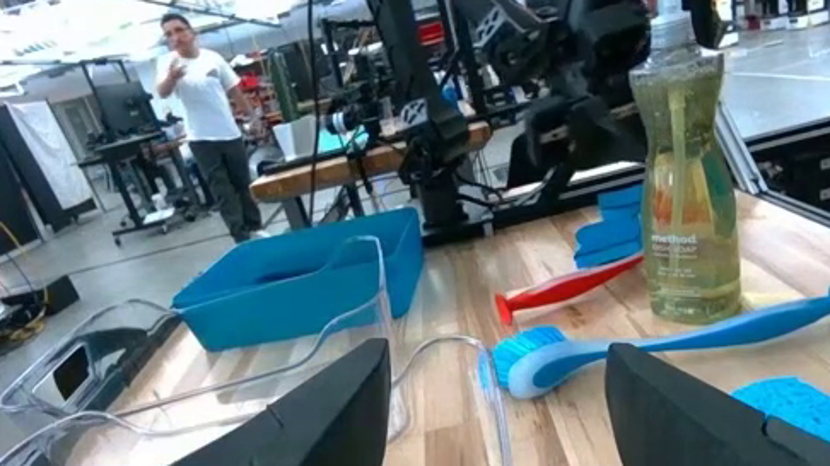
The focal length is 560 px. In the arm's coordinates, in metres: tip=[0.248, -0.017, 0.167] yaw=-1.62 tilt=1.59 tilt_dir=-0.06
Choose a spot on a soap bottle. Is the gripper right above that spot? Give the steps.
Soap bottle: at (689, 174)
Going straight down, the gripper lands: below the image
Error right in the image ≈ 0.150 m
Error up in the image ≈ 0.301 m
Image right, in the arm's axes = (cos(yaw), sin(yaw)) = (cos(-1.62), sin(-1.62)) = (-0.049, -0.999)
Image up, in the arm's axes = (-sin(yaw), cos(yaw)) = (0.999, -0.049)
Move = error right × image right + error up × image up = 0.150 × (-0.049, -0.999) + 0.301 × (0.999, -0.049) = (0.293, -0.165) m
Goal = tip + move = (0.248, -0.017) + (0.293, -0.165) = (0.541, -0.182) m
Distance to move = √(0.293² + (-0.165)²) = 0.336 m
Lined up (within 0.02 m)? 0.336 ≥ 0.02, so no
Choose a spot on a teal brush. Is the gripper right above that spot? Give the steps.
Teal brush: at (677, 338)
Going straight down, the gripper lands: below the image
Error right in the image ≈ 0.115 m
Error up in the image ≈ 0.263 m
Image right, in the arm's axes = (cos(yaw), sin(yaw)) = (cos(-1.62), sin(-1.62)) = (-0.049, -0.999)
Image up, in the arm's axes = (-sin(yaw), cos(yaw)) = (0.999, -0.049)
Move = error right × image right + error up × image up = 0.115 × (-0.049, -0.999) + 0.263 × (0.999, -0.049) = (0.257, -0.128) m
Goal = tip + move = (0.248, -0.017) + (0.257, -0.128) = (0.505, -0.145) m
Distance to move = √(0.257² + (-0.128)²) = 0.287 m
Lined up (within 0.02 m)? 0.287 ≥ 0.02, so no
